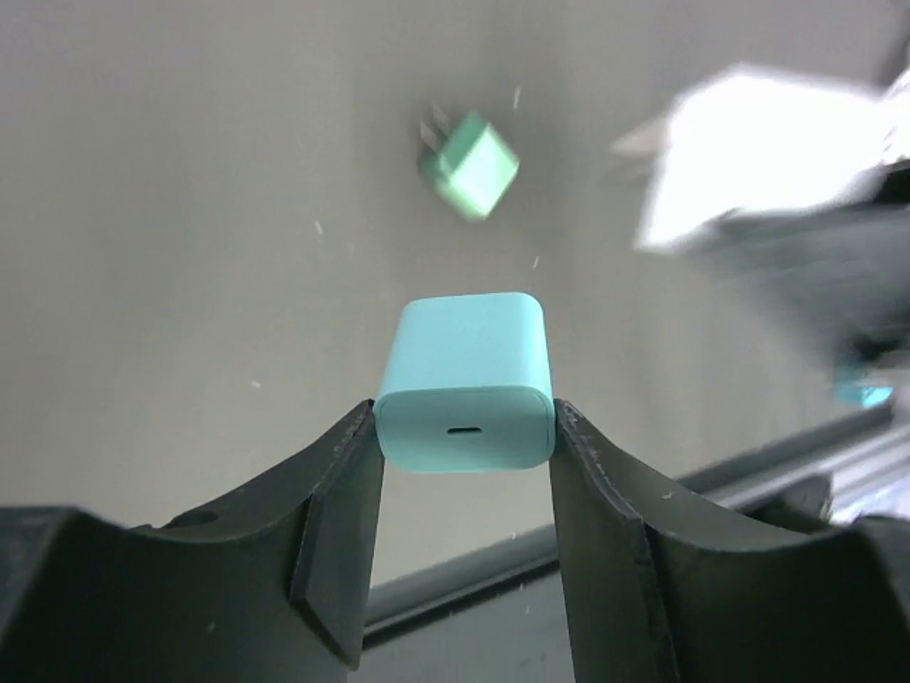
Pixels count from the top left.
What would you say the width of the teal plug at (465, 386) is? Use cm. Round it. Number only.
4

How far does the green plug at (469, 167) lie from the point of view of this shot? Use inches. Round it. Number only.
12

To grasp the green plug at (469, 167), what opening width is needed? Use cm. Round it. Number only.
6

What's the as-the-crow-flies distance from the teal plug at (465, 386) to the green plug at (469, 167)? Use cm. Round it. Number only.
22

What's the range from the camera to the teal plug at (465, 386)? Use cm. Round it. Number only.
12

